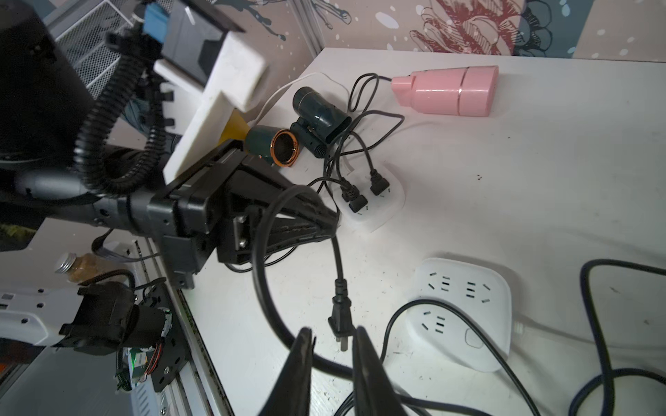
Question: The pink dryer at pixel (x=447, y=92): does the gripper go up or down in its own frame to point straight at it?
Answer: up

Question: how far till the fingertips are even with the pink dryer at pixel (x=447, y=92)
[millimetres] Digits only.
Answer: 343

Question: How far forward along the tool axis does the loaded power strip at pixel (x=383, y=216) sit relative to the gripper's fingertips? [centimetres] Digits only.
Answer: 24.2

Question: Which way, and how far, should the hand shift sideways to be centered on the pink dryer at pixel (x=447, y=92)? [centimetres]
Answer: 18.0 to the right

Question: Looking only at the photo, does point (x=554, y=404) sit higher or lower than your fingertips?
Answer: lower

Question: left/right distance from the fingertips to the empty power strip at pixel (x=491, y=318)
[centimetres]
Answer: 16.1 to the right

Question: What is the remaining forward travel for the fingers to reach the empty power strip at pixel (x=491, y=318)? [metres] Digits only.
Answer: 0.103

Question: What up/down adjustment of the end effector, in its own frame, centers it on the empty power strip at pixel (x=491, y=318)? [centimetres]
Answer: 11.3 down

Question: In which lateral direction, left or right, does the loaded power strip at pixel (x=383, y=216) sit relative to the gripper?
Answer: right

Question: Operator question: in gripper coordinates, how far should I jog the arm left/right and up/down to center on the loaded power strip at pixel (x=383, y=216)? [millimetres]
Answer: 75 to the right, 81 down

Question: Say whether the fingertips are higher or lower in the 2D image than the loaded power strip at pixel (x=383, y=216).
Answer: lower

